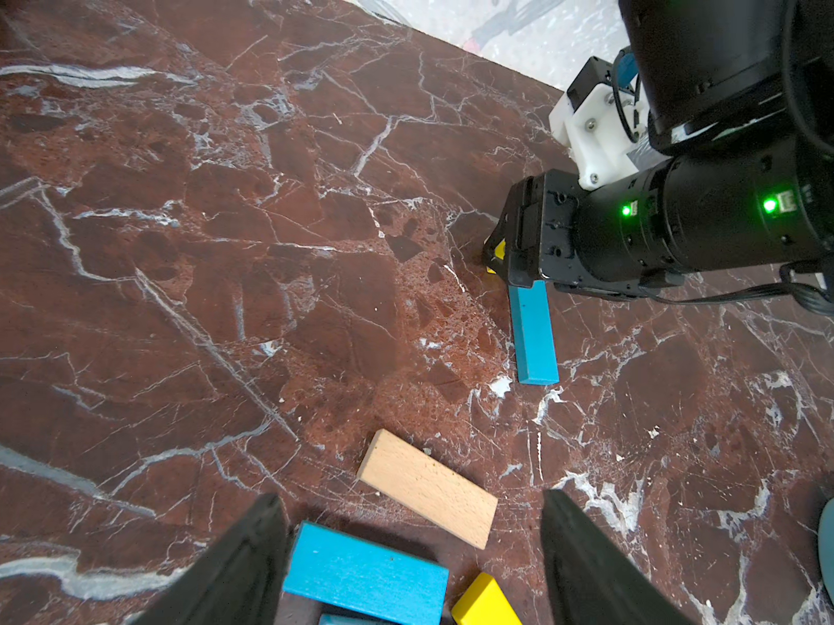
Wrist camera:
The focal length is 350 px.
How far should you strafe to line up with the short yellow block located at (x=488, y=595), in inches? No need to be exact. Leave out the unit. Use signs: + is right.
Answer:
+2
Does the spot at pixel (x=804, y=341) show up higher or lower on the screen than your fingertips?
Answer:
higher
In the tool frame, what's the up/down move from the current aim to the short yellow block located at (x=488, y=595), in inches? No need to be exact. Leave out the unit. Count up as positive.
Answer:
-6
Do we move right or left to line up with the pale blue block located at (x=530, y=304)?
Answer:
right
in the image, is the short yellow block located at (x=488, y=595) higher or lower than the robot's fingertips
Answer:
lower
